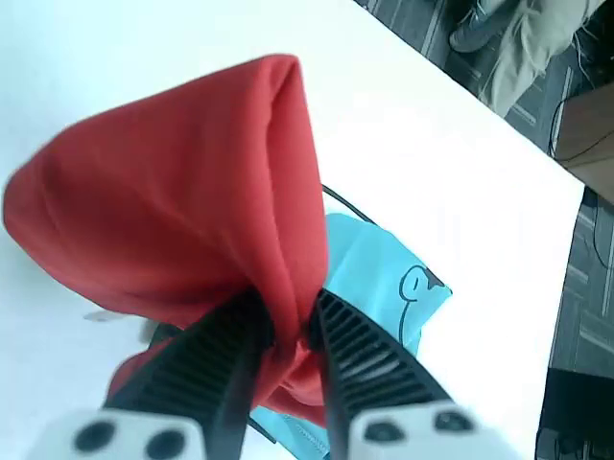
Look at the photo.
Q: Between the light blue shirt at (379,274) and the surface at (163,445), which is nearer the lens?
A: surface at (163,445)
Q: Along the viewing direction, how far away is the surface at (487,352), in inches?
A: 17.0
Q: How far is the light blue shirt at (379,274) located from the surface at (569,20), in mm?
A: 1114
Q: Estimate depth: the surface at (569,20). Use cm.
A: 106.9
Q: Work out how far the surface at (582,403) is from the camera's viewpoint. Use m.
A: 1.234
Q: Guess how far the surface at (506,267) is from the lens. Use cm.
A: 45.5
